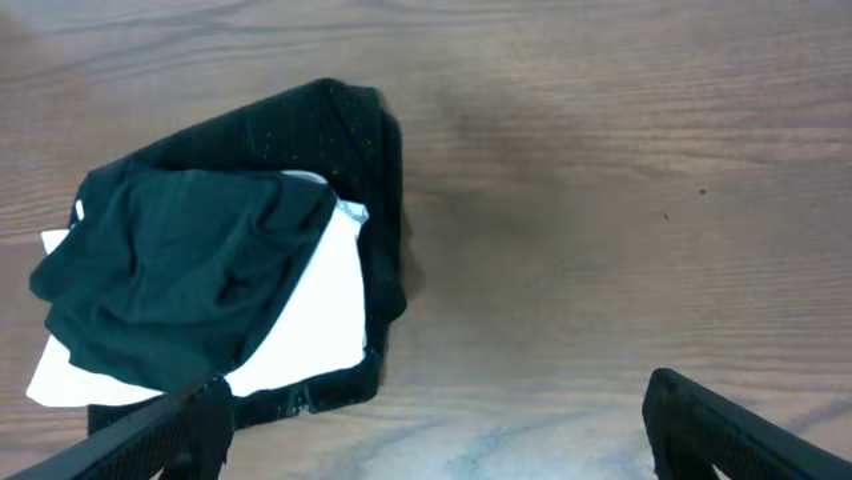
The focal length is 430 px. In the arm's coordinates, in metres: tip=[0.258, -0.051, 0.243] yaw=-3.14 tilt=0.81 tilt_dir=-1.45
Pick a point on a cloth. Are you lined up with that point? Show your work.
Cloth: pixel (312, 346)
Spot straight below the gripper: (465, 395)
Gap right in the picture ≈ -0.093 m
Gap up in the picture ≈ 0.028 m
Picture right, in the arm's axes = (cos(yaw), sin(yaw)) = (cos(-3.14), sin(-3.14)) = (-1.000, -0.002)
Picture up, in the arm's axes = (-sin(yaw), cos(yaw)) = (0.002, -1.000)
Move = gap right × picture right + gap up × picture up = -0.093 × (-1.000, -0.002) + 0.028 × (0.002, -1.000) = (0.093, -0.028) m
Goal = tip + move = (0.258, -0.051) + (0.093, -0.028) = (0.351, -0.079) m
Length of the move = √(0.093² + (-0.028)²) = 0.097 m
Lined up (within 0.02 m)? 0.097 ≥ 0.02, so no
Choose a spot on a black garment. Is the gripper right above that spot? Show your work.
Black garment: pixel (167, 279)
Spot straight below the gripper: (465, 395)
Gap right in the picture ≈ -0.160 m
Gap up in the picture ≈ 0.058 m
Picture right, in the arm's axes = (cos(yaw), sin(yaw)) = (cos(-3.14), sin(-3.14)) = (-1.000, -0.002)
Picture up, in the arm's axes = (-sin(yaw), cos(yaw)) = (0.002, -1.000)
Move = gap right × picture right + gap up × picture up = -0.160 × (-1.000, -0.002) + 0.058 × (0.002, -1.000) = (0.160, -0.058) m
Goal = tip + move = (0.258, -0.051) + (0.160, -0.058) = (0.418, -0.109) m
Length of the move = √(0.160² + (-0.058)²) = 0.170 m
Lined up (within 0.02 m)? 0.170 ≥ 0.02, so no
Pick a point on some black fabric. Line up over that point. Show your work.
Black fabric: pixel (321, 128)
Spot straight below the gripper: (465, 395)
Gap right in the picture ≈ -0.110 m
Gap up in the picture ≈ 0.200 m
Picture right, in the arm's axes = (cos(yaw), sin(yaw)) = (cos(-3.14), sin(-3.14)) = (-1.000, -0.002)
Picture up, in the arm's axes = (-sin(yaw), cos(yaw)) = (0.002, -1.000)
Move = gap right × picture right + gap up × picture up = -0.110 × (-1.000, -0.002) + 0.200 × (0.002, -1.000) = (0.110, -0.200) m
Goal = tip + move = (0.258, -0.051) + (0.110, -0.200) = (0.368, -0.251) m
Length of the move = √(0.110² + (-0.200)²) = 0.228 m
Lined up before the move (within 0.02 m)? 0.228 ≥ 0.02, so no
